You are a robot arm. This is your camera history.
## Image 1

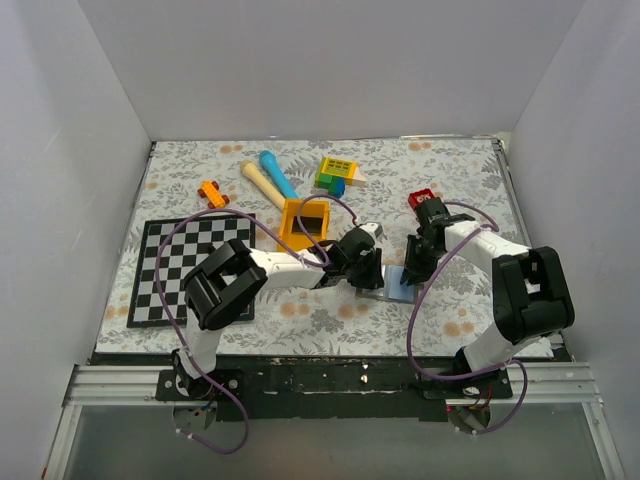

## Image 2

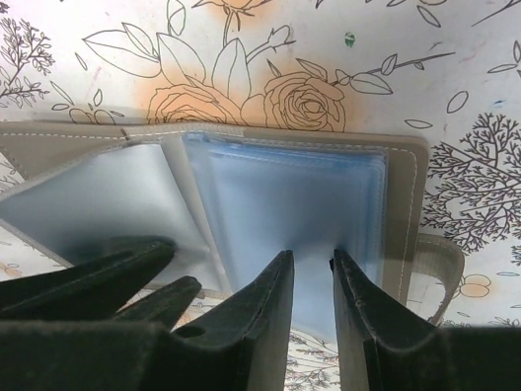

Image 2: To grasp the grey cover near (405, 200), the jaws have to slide right.
